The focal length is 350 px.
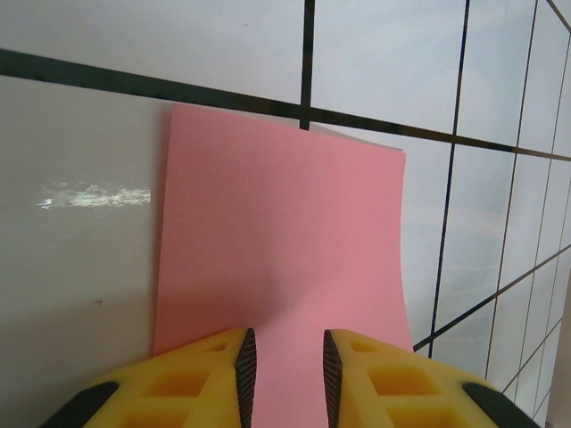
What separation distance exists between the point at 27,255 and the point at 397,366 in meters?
0.072

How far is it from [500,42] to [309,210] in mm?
166

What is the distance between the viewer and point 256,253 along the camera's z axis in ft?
0.309

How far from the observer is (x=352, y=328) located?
0.129 meters

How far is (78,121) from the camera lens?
0.063m

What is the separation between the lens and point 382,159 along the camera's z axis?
128 millimetres

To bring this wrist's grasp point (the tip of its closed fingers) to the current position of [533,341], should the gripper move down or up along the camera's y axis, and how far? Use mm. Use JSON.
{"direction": "down", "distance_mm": 94}

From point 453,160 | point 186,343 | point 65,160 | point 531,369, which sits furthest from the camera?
point 531,369

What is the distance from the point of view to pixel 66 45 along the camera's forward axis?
0.060 meters

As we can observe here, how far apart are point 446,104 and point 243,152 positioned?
11.3cm

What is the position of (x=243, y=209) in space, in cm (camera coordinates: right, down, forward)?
(-1.0, -0.2, 9.0)

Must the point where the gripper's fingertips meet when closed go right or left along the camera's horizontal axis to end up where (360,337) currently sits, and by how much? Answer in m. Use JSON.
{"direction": "right", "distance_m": 0.017}

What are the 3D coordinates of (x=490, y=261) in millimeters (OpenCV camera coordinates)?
(134, 30, 227)

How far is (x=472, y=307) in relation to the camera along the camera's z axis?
8.53 inches

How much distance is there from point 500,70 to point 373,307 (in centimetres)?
15.6

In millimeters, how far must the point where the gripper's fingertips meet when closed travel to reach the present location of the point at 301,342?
19

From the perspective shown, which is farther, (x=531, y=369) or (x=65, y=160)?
(x=531, y=369)

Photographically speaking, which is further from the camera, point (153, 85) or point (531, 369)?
point (531, 369)

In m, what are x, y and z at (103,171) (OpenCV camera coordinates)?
(-0.034, -0.008, 0.067)

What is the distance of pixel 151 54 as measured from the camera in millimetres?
69

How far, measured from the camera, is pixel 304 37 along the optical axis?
96 millimetres

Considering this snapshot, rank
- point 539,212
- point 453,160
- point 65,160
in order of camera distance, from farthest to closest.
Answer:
point 539,212
point 453,160
point 65,160

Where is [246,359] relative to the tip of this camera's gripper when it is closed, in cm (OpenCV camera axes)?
(-1.0, -0.1, -1.1)

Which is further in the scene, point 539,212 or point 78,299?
point 539,212

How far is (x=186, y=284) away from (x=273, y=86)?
0.054 meters

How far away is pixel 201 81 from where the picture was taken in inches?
3.04

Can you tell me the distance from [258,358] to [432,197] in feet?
0.350
